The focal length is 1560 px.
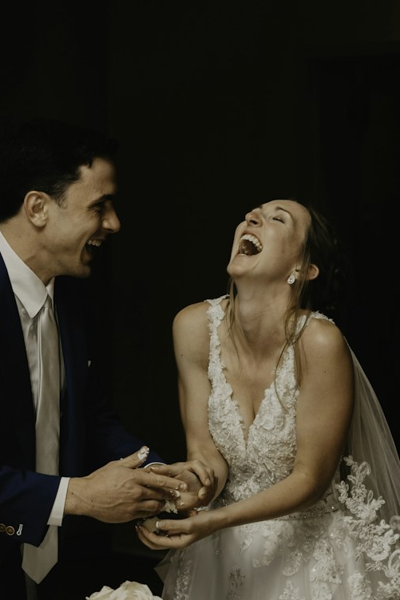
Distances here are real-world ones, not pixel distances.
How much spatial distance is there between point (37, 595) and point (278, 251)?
97cm

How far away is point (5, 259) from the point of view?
130 inches

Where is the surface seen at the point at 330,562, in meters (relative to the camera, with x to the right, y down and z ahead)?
(0.28, 0.55, 3.27)

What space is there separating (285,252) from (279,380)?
27cm

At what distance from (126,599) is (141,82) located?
569 cm

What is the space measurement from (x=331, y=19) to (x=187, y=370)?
3.93 m

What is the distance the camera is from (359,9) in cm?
700

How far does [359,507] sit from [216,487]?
1.02 feet

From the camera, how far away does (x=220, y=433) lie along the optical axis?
3397 mm

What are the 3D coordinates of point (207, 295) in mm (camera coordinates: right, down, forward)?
(35, -21, 7645)

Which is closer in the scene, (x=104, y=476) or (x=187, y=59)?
(x=104, y=476)

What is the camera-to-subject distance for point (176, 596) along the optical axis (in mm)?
3463

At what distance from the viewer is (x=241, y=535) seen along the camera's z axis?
3.35 meters

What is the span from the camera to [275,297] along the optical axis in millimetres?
3323

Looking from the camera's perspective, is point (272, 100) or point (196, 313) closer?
point (196, 313)

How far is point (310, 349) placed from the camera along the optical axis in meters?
3.24

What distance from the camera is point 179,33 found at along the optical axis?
7830mm

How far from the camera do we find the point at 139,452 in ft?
10.5

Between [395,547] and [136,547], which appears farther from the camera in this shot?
[136,547]

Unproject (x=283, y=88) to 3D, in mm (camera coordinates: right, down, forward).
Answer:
(383, -978, 7329)

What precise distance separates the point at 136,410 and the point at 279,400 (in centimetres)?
481
